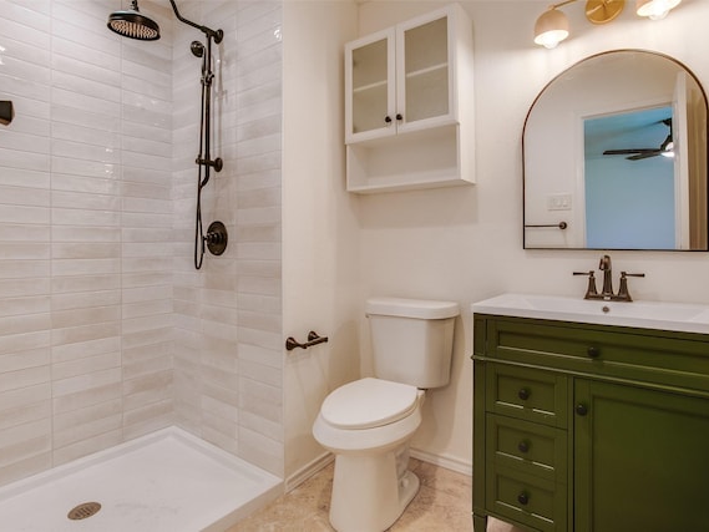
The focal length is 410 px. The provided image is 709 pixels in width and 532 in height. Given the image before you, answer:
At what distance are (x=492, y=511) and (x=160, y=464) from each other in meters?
1.59

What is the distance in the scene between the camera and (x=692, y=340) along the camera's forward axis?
1196 mm

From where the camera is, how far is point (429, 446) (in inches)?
85.3

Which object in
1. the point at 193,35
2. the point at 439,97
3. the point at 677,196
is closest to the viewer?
the point at 677,196

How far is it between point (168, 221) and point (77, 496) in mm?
1420

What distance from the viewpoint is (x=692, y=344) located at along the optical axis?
1197 mm

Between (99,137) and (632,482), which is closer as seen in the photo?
(632,482)

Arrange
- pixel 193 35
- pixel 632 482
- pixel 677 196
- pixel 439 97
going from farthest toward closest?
1. pixel 193 35
2. pixel 439 97
3. pixel 677 196
4. pixel 632 482

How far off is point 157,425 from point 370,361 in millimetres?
1276

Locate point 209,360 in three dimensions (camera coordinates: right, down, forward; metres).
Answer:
(-0.78, 0.51, 2.19)

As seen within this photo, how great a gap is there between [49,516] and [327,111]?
85.8 inches

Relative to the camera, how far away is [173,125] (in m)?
2.38

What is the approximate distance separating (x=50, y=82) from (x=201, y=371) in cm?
159

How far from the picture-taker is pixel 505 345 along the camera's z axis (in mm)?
1493

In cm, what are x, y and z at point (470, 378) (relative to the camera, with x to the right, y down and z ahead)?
(57, 55, 203)

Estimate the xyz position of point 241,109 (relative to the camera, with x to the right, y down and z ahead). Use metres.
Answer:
(-0.56, -0.77, 2.01)

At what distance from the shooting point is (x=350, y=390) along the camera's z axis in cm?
184

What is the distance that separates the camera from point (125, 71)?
216 centimetres

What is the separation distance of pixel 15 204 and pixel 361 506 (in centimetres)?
196

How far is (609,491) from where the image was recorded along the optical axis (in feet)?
4.32

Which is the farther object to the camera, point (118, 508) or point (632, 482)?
point (118, 508)

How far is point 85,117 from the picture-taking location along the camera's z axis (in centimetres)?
201

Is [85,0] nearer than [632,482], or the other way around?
[632,482]
